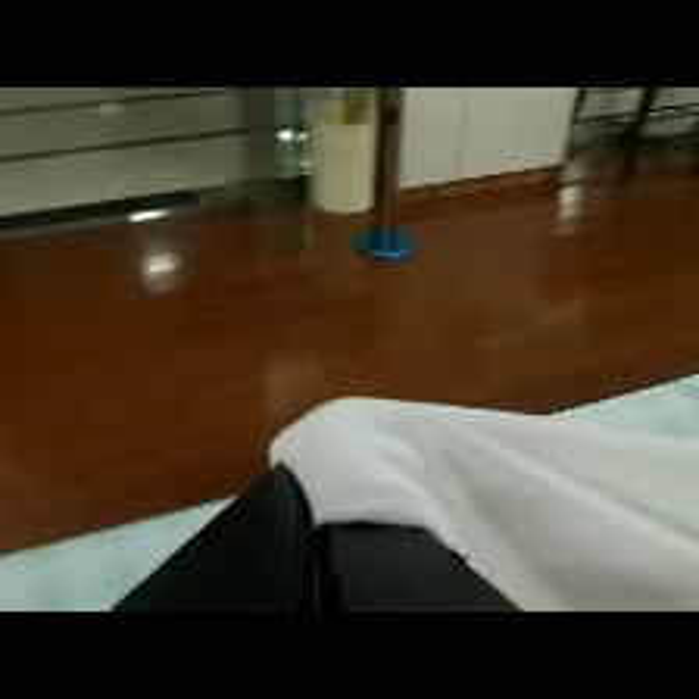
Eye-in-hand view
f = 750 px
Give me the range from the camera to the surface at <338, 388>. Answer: 110.4cm.
